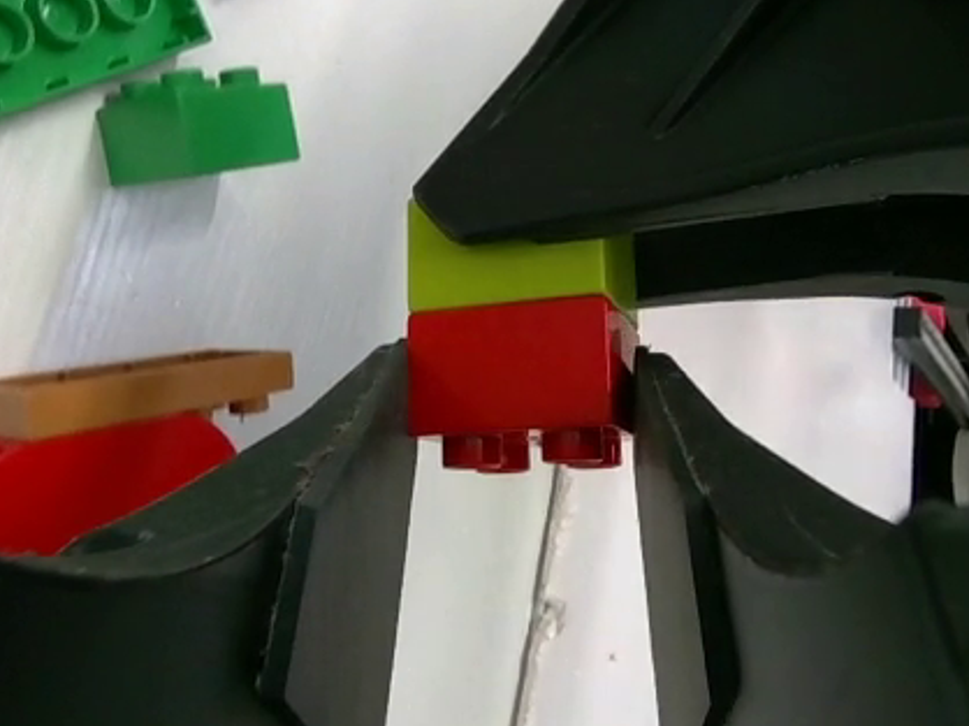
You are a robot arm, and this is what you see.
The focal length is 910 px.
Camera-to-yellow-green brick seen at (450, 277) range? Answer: 14.0cm
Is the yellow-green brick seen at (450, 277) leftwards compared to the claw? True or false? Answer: true
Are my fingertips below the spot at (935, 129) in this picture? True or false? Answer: true
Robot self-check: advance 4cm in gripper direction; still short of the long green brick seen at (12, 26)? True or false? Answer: true
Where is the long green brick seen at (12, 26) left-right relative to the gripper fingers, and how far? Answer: 11.0cm to the left
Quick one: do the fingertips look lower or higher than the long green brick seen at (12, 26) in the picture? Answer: lower
